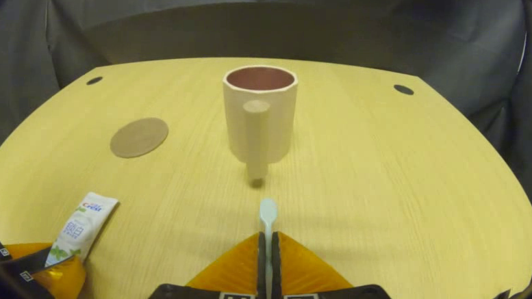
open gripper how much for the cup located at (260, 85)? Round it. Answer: 7 centimetres
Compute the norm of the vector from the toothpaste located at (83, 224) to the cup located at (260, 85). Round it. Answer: 27 centimetres
